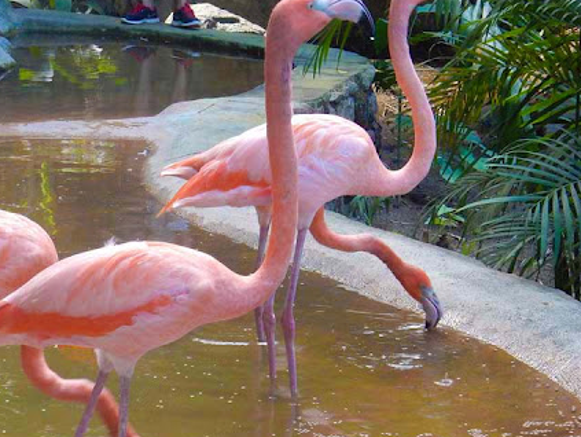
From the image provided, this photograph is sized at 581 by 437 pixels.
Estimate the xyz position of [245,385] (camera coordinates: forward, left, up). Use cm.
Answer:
(390, 14, -52)

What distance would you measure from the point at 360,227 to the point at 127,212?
1019 millimetres

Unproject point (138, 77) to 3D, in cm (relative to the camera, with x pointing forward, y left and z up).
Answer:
(865, 104, 96)

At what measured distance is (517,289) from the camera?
14.5 ft

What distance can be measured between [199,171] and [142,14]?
21.0 feet

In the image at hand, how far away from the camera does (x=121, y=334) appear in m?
2.70

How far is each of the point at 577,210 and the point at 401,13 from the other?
0.97m

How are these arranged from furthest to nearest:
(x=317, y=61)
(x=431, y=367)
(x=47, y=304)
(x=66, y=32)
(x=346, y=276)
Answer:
(x=66, y=32), (x=317, y=61), (x=346, y=276), (x=431, y=367), (x=47, y=304)

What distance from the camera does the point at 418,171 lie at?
14.5ft

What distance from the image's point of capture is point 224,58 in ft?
31.4

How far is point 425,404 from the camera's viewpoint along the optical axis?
12.2 feet

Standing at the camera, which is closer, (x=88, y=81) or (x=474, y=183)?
(x=474, y=183)

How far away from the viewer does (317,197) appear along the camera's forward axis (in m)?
4.12

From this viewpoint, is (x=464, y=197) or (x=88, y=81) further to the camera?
(x=88, y=81)

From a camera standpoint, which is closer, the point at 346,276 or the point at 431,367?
the point at 431,367

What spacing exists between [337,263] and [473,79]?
121 cm

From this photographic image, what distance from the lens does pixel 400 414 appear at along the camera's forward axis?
12.0ft

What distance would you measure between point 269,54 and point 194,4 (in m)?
9.19

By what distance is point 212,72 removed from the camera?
29.3 ft

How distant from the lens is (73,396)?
2980mm

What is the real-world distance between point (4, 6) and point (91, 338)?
8.17m

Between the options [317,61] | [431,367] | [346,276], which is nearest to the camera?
[431,367]

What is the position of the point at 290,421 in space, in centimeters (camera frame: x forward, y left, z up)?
(366, 0, -59)
